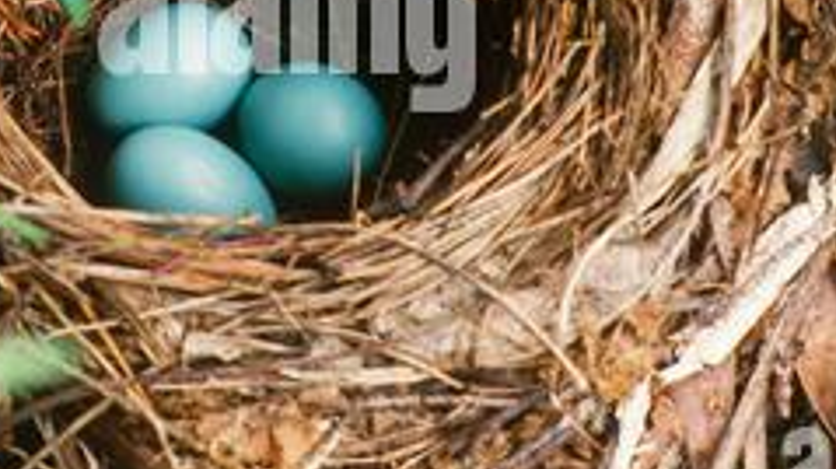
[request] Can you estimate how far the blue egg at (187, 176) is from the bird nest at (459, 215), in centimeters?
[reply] 4.9cm.
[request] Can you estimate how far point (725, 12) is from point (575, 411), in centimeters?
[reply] 6.8cm.
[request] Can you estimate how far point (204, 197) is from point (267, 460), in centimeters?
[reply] 6.2cm.
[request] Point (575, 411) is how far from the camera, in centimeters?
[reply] 41.5cm.
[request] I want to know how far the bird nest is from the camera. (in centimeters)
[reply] 43.8cm.
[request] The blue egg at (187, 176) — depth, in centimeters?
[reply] 46.4cm.
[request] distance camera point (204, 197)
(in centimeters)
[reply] 46.3cm.
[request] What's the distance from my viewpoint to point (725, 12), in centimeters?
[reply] 44.3cm.
